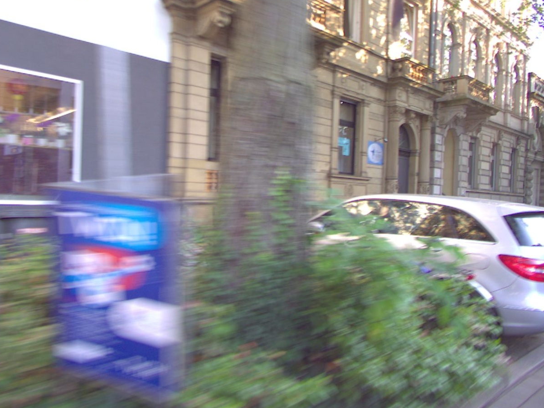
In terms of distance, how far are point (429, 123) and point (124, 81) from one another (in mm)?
16090

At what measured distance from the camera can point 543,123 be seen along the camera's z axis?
27183 mm

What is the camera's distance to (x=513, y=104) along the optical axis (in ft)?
74.8

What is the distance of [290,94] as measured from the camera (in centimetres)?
283

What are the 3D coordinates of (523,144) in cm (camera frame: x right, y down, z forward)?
(1250, -287, 2422)

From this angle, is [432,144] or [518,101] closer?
[432,144]

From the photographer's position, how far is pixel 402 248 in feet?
15.1

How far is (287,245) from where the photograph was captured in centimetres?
670

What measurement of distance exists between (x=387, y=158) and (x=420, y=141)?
7.34 ft

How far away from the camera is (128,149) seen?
210 centimetres

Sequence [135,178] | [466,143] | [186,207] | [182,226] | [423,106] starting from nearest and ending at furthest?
[186,207], [135,178], [182,226], [423,106], [466,143]

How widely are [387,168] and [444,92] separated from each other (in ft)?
13.8

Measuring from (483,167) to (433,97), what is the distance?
5.58 meters

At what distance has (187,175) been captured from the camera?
2.31 m

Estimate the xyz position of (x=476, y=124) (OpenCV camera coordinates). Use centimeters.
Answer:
(794, -299, 1873)

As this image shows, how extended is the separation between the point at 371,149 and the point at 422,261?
414 inches

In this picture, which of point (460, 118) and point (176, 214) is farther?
point (460, 118)

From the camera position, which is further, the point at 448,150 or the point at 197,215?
the point at 448,150

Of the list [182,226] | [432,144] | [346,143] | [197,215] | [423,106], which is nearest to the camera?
[197,215]

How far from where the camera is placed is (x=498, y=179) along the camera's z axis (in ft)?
74.0

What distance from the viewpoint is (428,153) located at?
1675 cm

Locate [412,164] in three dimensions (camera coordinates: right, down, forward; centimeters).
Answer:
(499, -135, 1688)

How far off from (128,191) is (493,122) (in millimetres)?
21837
